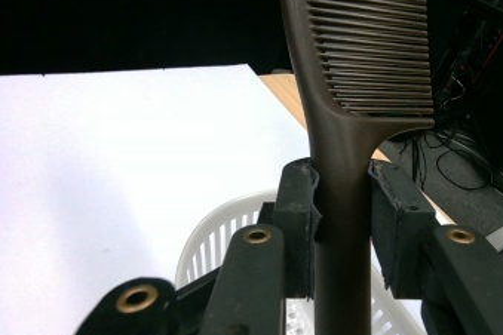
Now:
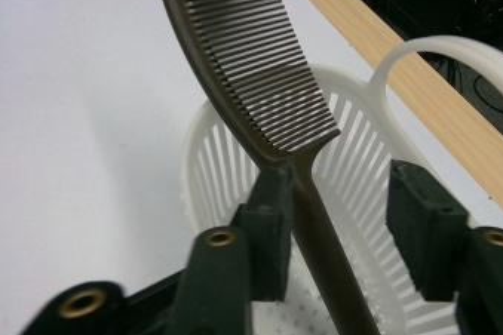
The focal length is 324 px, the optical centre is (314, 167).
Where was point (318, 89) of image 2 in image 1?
hidden
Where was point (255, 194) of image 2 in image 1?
on the gripper
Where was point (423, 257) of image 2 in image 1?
on the gripper
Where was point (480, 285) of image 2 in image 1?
on the gripper
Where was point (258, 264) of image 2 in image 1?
on the gripper
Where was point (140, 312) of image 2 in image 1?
on the gripper
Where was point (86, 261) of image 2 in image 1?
out of view
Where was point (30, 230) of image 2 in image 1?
out of view
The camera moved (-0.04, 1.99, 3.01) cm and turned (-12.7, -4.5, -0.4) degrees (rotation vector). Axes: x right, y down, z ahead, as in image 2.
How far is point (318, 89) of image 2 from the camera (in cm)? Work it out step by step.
In image 1: hidden, so can't triangulate
Depth by eye ≈ 15.0 cm
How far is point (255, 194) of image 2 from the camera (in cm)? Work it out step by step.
In image 1: it moves with the camera, so can't triangulate
Depth by eye ≈ 8.1 cm
